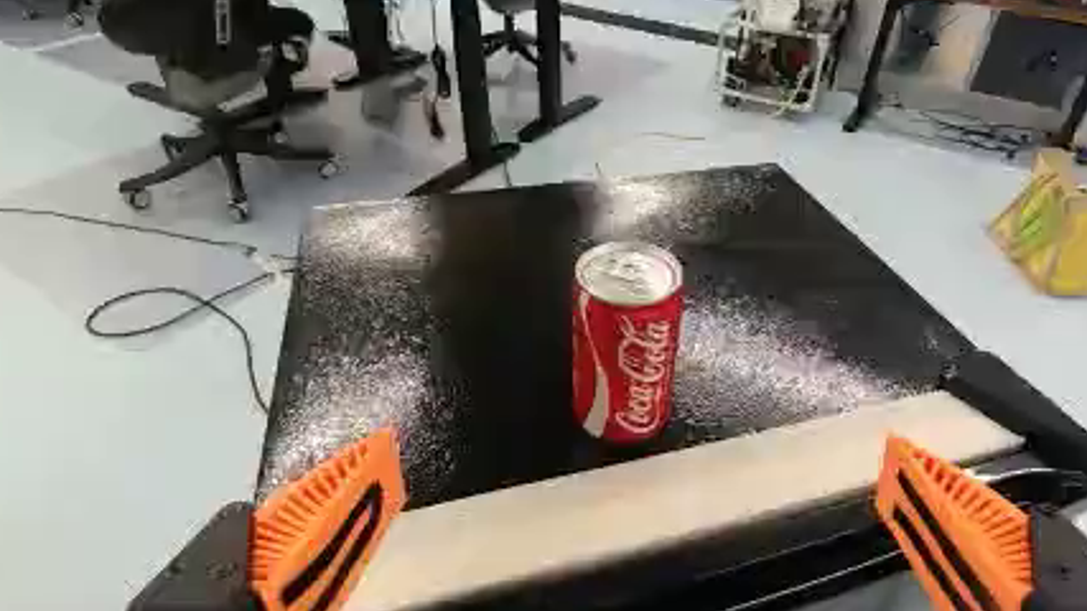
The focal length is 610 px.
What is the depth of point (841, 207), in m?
2.331
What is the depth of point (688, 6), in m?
4.554
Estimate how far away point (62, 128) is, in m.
2.342
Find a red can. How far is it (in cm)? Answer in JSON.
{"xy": [627, 283], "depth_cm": 30.4}
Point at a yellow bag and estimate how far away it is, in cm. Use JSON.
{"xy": [1057, 230], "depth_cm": 193.3}
